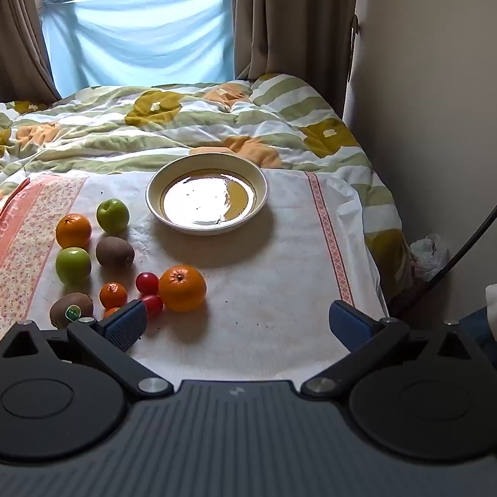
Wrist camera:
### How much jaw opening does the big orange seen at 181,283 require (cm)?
Around 5.7cm.

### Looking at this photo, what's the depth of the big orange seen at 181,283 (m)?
Around 0.324m.

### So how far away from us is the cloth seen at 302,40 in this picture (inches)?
Around 43.7in.

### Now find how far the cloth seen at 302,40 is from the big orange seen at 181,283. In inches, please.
Around 52.1in.

